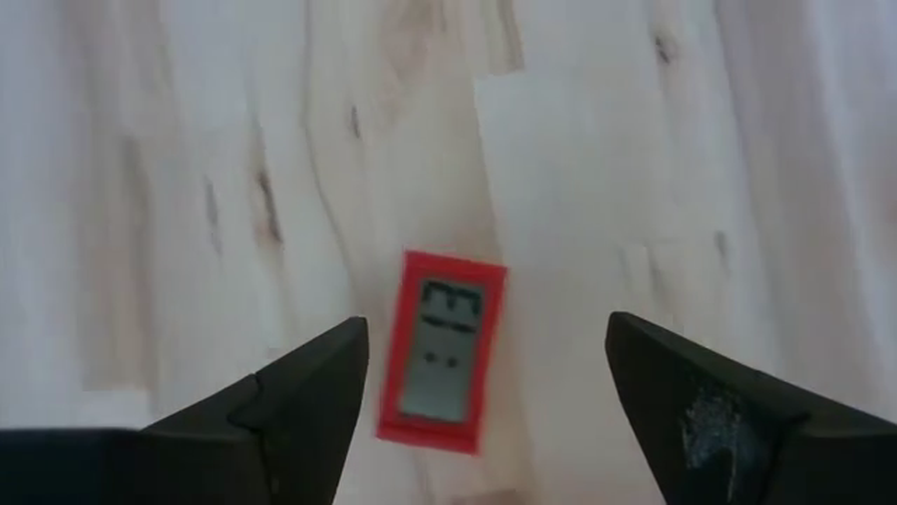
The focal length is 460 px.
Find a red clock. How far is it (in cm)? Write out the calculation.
Pixel: (453, 288)
Edge pixels: (426, 445), (456, 258)
Apparent span = sqrt((456 - 426)^2 + (445 - 258)^2) = 189 px
Actual span: about 6.2 cm
Depth = focal length * actual span / apparent span = 460 * 6.2 / 189 = 15.1 cm
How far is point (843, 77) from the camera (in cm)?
16.9
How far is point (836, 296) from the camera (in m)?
0.163
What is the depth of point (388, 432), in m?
0.147
